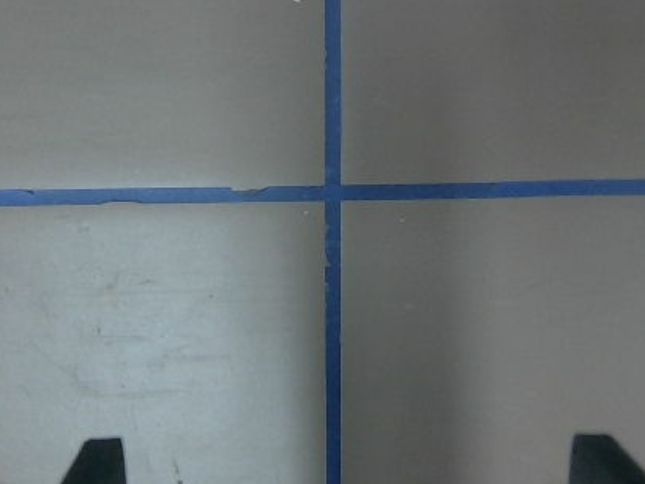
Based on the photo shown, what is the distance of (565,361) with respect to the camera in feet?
1.59

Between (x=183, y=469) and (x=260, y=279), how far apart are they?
0.14 m

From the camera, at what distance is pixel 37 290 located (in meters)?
0.46

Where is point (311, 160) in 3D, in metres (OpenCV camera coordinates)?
(-0.007, -0.051, 0.459)

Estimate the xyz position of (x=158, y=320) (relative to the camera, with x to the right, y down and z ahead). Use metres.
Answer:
(-0.105, 0.050, 0.467)

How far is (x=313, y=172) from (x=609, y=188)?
0.19m

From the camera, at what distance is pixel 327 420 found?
1.579 feet

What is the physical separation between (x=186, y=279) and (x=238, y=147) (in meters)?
0.09

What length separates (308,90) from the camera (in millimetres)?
454

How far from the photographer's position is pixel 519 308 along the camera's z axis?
0.48m

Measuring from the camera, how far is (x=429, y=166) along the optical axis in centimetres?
46.4

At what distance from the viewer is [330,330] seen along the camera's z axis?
0.47 metres

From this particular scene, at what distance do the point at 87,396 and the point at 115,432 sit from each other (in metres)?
0.03

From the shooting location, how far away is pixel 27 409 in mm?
469

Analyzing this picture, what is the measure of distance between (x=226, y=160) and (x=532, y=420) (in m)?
0.26

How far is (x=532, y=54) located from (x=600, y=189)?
0.10 meters

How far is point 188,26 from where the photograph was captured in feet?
1.46

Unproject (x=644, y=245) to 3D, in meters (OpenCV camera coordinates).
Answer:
(0.204, 0.002, 0.477)
